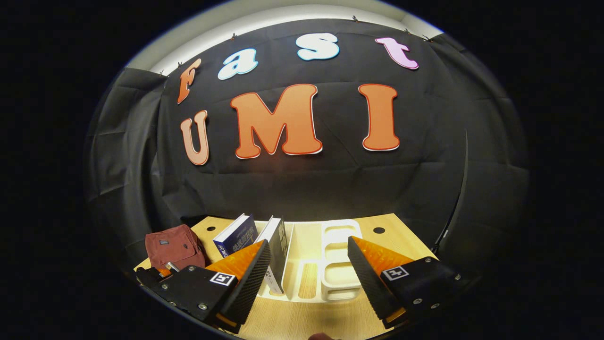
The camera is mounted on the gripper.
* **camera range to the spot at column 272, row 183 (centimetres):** 63.8
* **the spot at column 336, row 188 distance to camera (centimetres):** 62.5
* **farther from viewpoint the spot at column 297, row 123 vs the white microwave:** not in this picture
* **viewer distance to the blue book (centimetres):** 30.1
